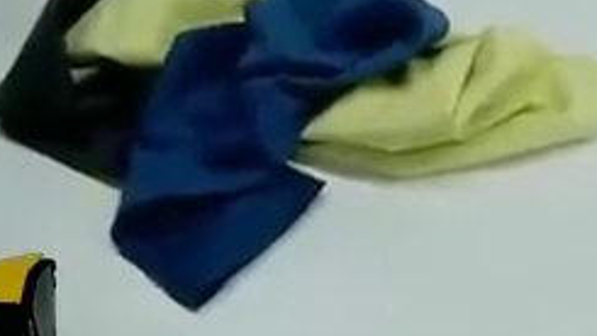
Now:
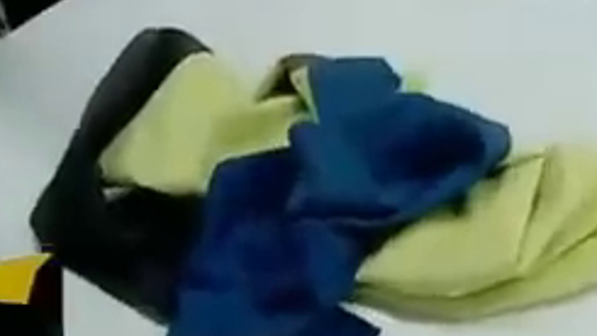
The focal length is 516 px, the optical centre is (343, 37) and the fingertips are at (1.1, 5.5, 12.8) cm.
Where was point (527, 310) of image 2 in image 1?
[463, 172]
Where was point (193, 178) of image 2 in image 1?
[152, 50]
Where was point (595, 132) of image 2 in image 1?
[528, 24]
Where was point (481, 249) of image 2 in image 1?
[418, 111]
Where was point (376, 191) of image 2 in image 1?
[320, 57]
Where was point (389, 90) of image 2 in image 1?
out of view
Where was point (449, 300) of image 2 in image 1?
[388, 155]
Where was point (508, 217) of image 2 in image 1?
[443, 88]
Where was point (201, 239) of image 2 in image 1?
[155, 102]
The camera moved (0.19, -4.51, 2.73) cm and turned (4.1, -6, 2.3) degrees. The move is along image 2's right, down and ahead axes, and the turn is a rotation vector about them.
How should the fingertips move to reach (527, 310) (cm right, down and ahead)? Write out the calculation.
Same point in image 1: (463, 172)
Lens distortion: too large to triangulate
Depth ≈ 20.6 cm
Right of the camera ≈ 8.6 cm
Down from the camera ≈ 12.8 cm
From the fingertips = (right, down, depth) − fingertips = (8.6, 12.8, 20.6) − (1.1, 5.5, 12.8) = (7.5, 7.3, 7.8) cm
Between the fingers? no
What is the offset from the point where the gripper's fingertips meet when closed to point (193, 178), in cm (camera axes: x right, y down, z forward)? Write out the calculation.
Same point in image 1: (152, 50)
Lens distortion: too large to triangulate
Depth ≈ 26.3 cm
Right of the camera ≈ -8.1 cm
Down from the camera ≈ 7.6 cm
From the fingertips = (right, down, depth) − fingertips = (-8.1, 7.6, 26.3) − (1.1, 5.5, 12.8) = (-9.2, 2.1, 13.5) cm
Between the fingers? no
